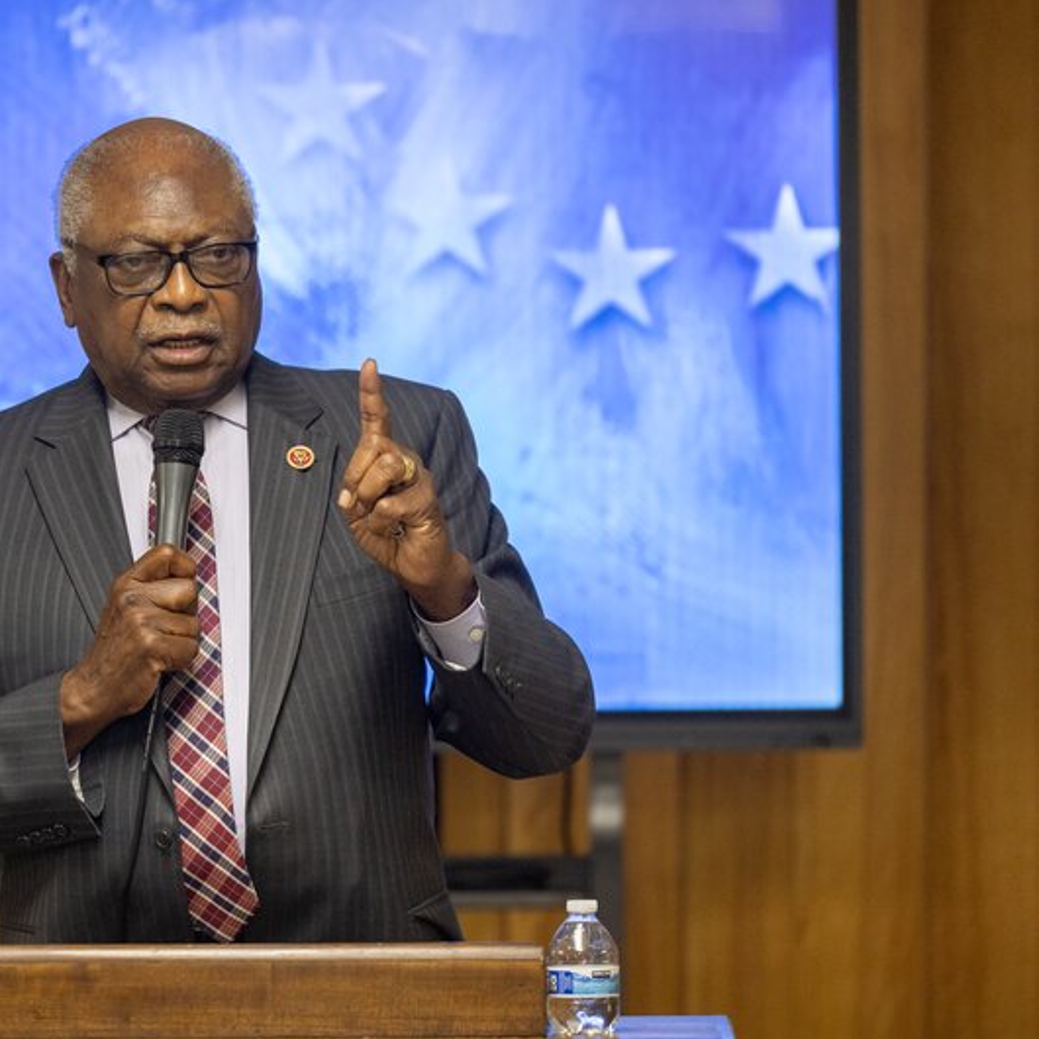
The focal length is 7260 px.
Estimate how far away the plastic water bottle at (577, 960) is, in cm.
698.1
